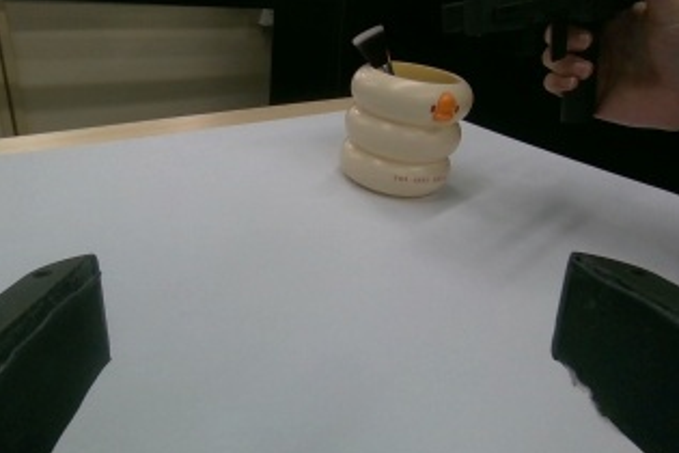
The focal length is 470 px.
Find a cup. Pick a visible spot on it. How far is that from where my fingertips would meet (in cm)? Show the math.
Where the fingertips would meet: pixel (325, 266), depth ~ 11.2 cm
Cup: pixel (414, 102), depth ~ 35.8 cm
Forward = object depth - fingertip depth = 35.8 - 11.2 = 24.6 cm
Right of the fingertips ~ 9.3 cm
Down from the fingertips ~ -11.2 cm
Straight-line distance = sqrt(forward**2 + right**2 + down**2) = sqrt(24.6**2 + 9.3**2 + (-11.2)**2) = 28.6 cm
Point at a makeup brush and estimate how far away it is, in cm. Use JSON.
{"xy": [369, 39], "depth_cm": 37.9}
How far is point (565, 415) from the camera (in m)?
0.218
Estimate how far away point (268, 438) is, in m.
0.190
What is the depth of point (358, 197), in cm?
39.9
